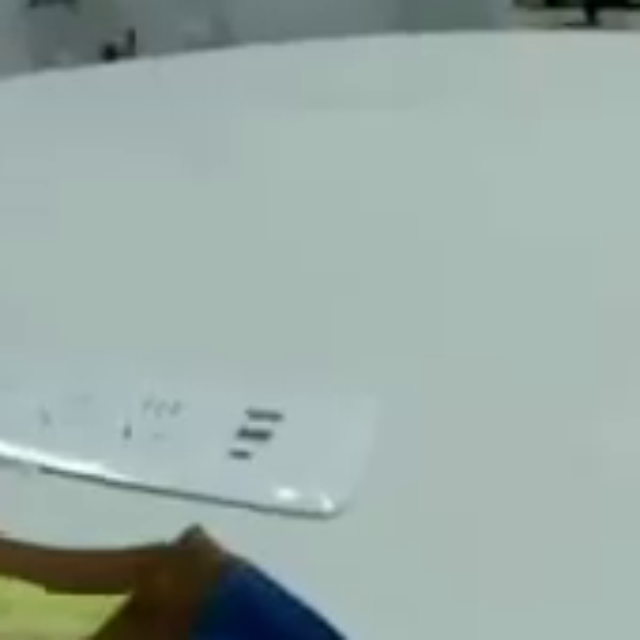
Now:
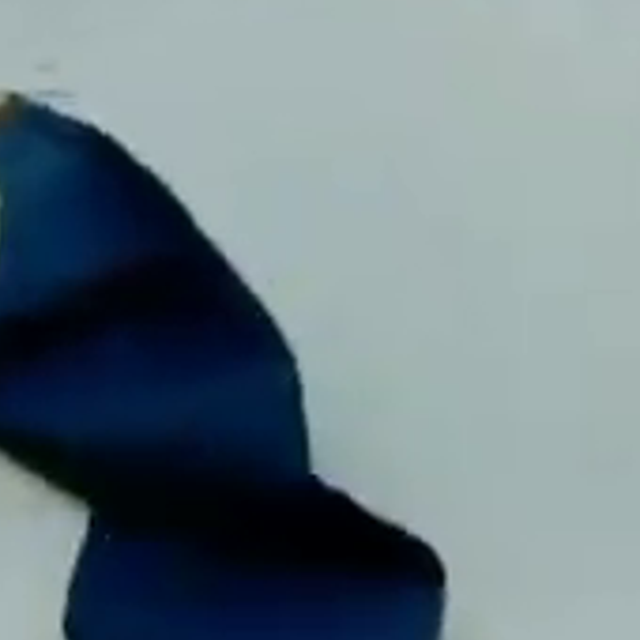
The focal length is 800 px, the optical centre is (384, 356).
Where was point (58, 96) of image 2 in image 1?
[280, 524]
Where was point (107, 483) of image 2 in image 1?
out of view
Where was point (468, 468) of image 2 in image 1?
out of view
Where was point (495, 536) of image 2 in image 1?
out of view
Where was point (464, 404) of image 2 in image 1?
out of view
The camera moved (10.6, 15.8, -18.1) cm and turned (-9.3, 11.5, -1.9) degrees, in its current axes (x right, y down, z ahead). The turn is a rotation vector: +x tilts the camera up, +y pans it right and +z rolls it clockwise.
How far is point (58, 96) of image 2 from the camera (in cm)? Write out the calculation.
In image 1: (280, 524)
Lens distortion: too large to triangulate
Estimated depth ≈ 40.8 cm
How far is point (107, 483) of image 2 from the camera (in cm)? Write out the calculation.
In image 1: out of view, so can't triangulate
Estimated depth ≈ 21.2 cm
